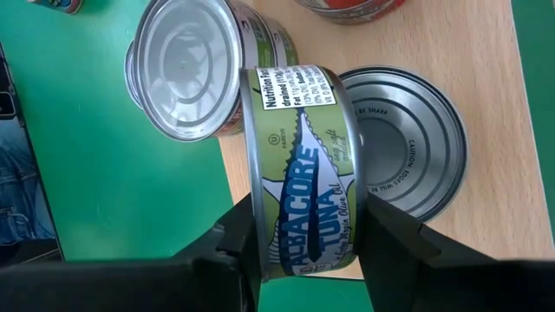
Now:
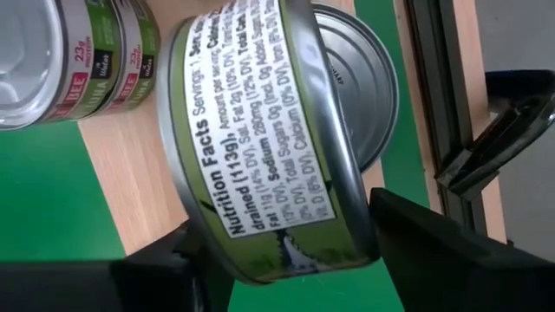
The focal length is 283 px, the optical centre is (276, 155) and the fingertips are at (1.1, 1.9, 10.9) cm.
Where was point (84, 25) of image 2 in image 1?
[254, 58]
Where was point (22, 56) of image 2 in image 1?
[206, 84]
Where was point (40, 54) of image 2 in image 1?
[220, 81]
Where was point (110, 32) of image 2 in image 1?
[269, 61]
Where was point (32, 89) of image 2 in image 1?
[210, 110]
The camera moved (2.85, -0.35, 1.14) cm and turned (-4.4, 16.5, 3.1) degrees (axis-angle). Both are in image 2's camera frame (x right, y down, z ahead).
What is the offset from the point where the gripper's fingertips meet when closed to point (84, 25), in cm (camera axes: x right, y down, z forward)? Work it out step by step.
Same point in image 1: (254, 58)
Lens distortion: small
With the camera's turn undone = (254, 58) rotated by (4.4, -16.5, -3.1) degrees = (159, 29)
Disparity in x = 159 - 84 = 75 px
Pixels from centre = 159 - 276 = -117 px
Depth = (focal length * move right - pixels from centre * move ahead) / disparity = (283 * 2.85 - (-117) * 1.14) / 75 = (806.55 - (-133.38)) / 75 = 939.93 / 75 = 12.5 cm
Right of the camera = (x - centre x) * depth / focal length = (84 - 276) * 12.5 / 283 = -8.5 cm
Down from the camera = (y - centre y) * depth / focal length = (25 - 155) * 12.5 / 283 = -5.7 cm
From the fingertips = (right, down, depth) - fingertips = (-8.5, -5.7, 12.5) - (1.1, 1.9, 10.9) = (-9.6, -7.6, 1.6) cm
Between the fingers? no
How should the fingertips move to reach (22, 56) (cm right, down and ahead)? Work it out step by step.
Same point in image 1: (206, 84)
Lens distortion: small
With the camera's turn undone = (206, 84) rotated by (4.4, -16.5, -3.1) degrees = (102, 56)
Disparity in x = 102 - 22 = 80 px
Pixels from centre = 102 - 276 = -174 px
Depth = (focal length * move right - pixels from centre * move ahead) / disparity = (283 * 2.85 - (-174) * 1.14) / 80 = (806.55 - (-198.36)) / 80 = 1004.91 / 80 = 12.6 cm
Right of the camera = (x - centre x) * depth / focal length = (22 - 276) * 12.6 / 283 = -11.3 cm
Down from the camera = (y - centre y) * depth / focal length = (56 - 155) * 12.6 / 283 = -4.4 cm
From the fingertips = (right, down, depth) - fingertips = (-11.3, -4.4, 12.6) - (1.1, 1.9, 10.9) = (-12.4, -6.3, 1.7) cm
Between the fingers? no
